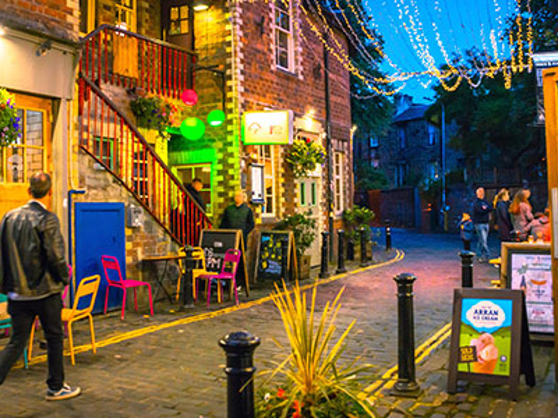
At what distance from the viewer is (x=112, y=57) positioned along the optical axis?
38.1ft

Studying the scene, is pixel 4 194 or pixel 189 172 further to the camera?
pixel 189 172

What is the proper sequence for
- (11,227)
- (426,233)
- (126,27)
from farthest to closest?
(426,233), (126,27), (11,227)

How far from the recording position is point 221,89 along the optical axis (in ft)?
42.3

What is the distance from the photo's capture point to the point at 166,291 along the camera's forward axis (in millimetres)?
10004

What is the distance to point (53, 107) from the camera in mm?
8570

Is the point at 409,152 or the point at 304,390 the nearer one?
the point at 304,390

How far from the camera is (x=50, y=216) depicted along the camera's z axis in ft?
16.1

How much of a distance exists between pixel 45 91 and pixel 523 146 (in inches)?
1034

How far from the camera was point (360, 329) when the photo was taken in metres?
7.48

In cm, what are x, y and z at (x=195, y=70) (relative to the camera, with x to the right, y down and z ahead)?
(-184, -307, 1311)

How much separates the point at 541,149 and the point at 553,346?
2527cm

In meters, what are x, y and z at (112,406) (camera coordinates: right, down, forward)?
(-1.33, 1.58, 4.73)

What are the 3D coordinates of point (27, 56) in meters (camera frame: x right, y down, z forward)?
(-3.41, -2.07, 8.02)

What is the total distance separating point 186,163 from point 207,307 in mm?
4933

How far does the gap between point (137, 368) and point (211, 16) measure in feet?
30.6

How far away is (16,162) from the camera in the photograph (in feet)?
26.7

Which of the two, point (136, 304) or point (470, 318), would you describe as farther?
point (136, 304)

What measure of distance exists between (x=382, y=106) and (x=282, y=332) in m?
20.4

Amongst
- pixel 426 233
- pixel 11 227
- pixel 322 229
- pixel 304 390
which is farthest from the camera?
pixel 426 233

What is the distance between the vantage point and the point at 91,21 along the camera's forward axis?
11970mm

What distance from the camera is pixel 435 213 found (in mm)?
33073

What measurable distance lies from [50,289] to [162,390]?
1.28 m
